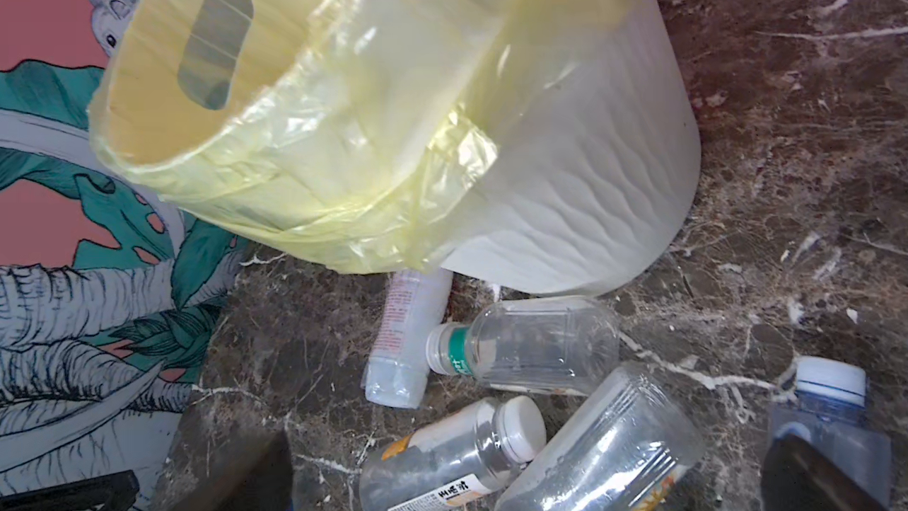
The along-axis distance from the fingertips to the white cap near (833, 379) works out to 12.2 cm.
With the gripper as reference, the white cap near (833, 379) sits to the right.
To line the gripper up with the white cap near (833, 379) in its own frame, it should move 16.3 cm to the right and 11.0 cm down.
